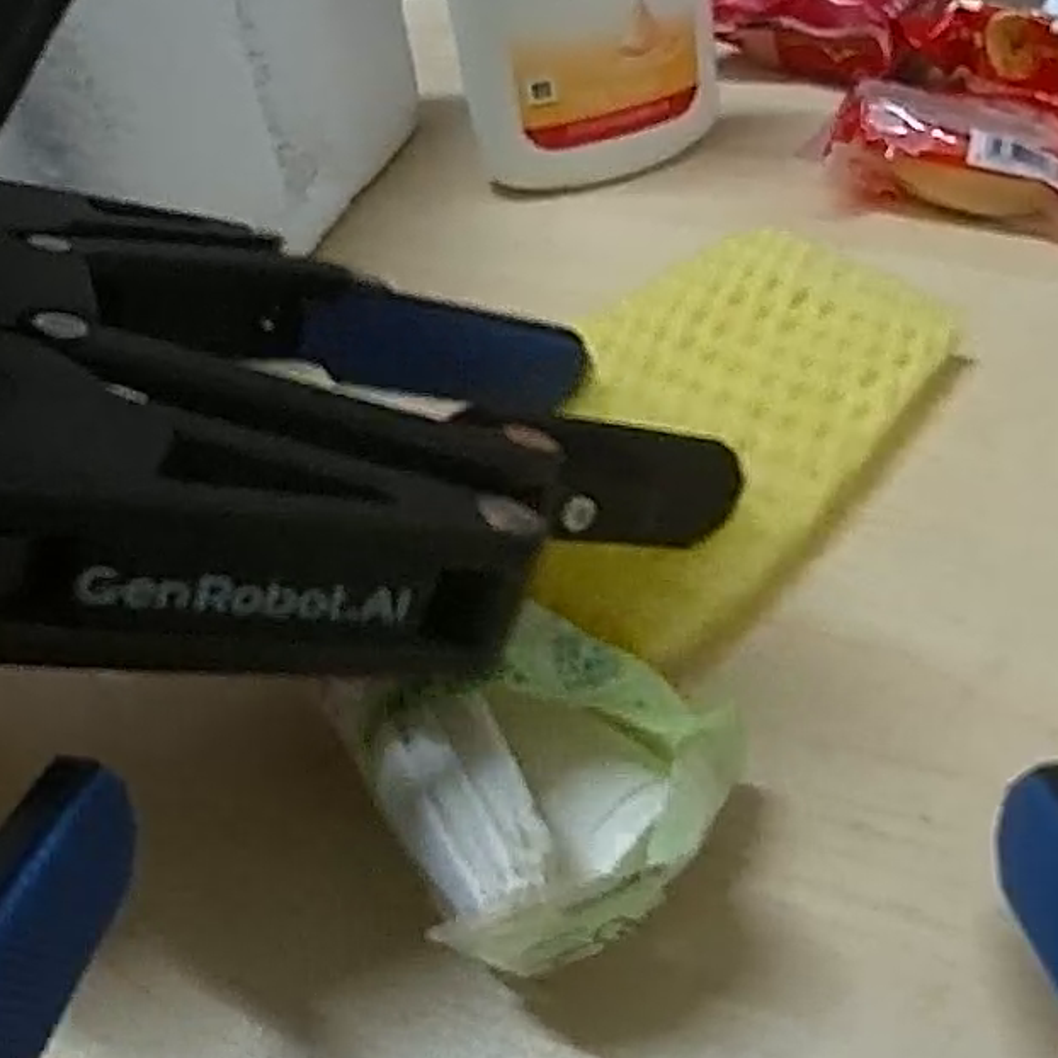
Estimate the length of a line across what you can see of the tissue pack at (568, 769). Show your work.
Real size ≈ 4.2 cm
Opposite edges: (403, 849), (703, 706)
Apparent size = √((703 - 403)² + (849 - 706)²) = 332 px
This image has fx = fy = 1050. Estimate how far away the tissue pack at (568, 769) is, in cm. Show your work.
Distance = focal length × real size / apparent size = 1050 × 4.2 / 332 = 13.3 cm
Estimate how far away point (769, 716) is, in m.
0.17
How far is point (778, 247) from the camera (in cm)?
23.8
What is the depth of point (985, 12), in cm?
29.4
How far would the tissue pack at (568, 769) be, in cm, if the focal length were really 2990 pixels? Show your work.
Distance = focal length × real size / apparent size = 2990 × 4.2 / 332 = 37.8 cm
